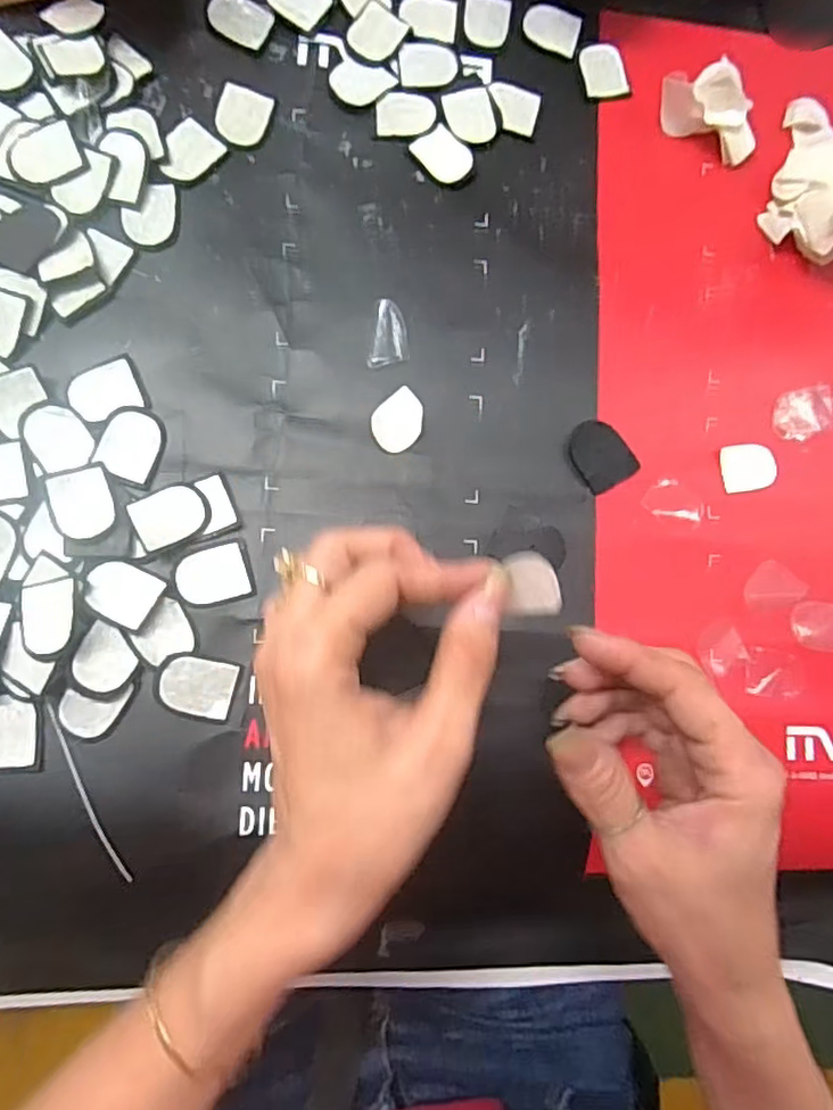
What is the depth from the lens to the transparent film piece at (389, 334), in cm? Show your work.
Opposite edges: (389, 298), (376, 369)
Real span parallel to the image plane ≈ 3.4 cm
Apparent span = sqrt((389 - 376)^2 + (369 - 298)^2) = 72 px
Focal length ≈ 680 px
Depth = focal length * real span / apparent span = 680 * 3.4 / 72 = 32.1 cm
